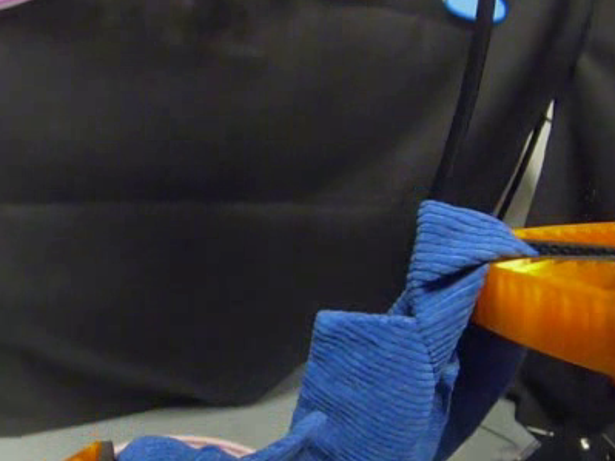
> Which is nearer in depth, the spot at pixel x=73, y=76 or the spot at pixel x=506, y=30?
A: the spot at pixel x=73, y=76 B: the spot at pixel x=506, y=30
A
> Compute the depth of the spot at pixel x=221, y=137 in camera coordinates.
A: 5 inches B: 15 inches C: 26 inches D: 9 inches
C
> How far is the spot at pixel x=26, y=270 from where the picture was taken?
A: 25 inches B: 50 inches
A
